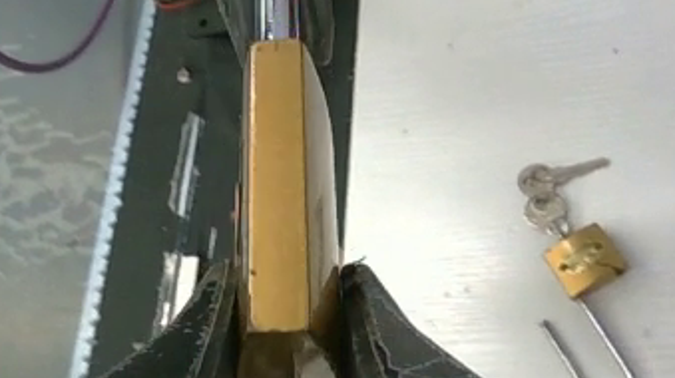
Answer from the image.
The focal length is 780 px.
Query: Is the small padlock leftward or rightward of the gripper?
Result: Right
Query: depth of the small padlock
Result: 360 millimeters
